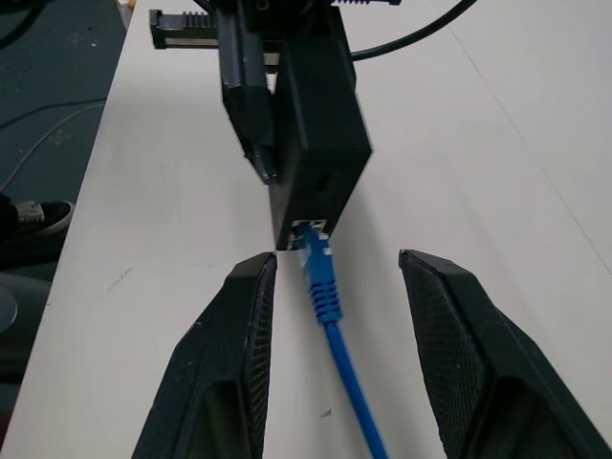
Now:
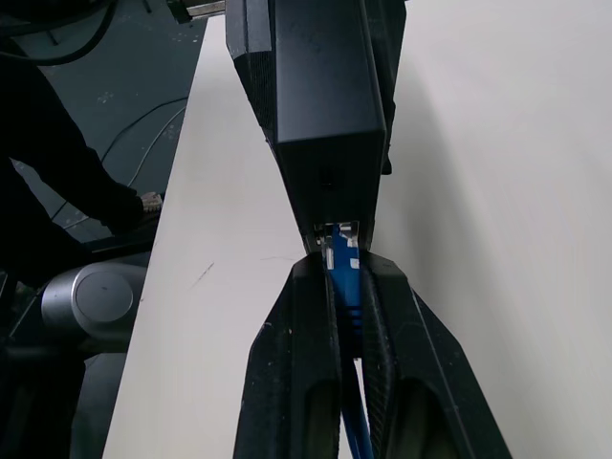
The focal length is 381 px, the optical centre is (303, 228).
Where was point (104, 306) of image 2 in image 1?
out of view
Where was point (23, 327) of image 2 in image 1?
out of view
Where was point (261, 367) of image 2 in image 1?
on the gripper
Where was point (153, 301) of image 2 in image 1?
[63, 305]
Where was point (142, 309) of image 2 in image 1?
[48, 313]
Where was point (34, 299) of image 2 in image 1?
out of view
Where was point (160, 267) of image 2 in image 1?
[71, 270]
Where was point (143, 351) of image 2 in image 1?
[50, 356]
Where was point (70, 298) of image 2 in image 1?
out of view
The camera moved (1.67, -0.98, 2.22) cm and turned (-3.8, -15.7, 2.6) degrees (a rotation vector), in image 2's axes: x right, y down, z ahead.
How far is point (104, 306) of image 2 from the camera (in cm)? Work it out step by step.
Same point in image 1: out of view, so can't triangulate
Depth: about 37.8 cm
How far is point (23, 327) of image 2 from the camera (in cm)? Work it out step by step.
Same point in image 1: out of view, so can't triangulate
Depth: about 36.4 cm
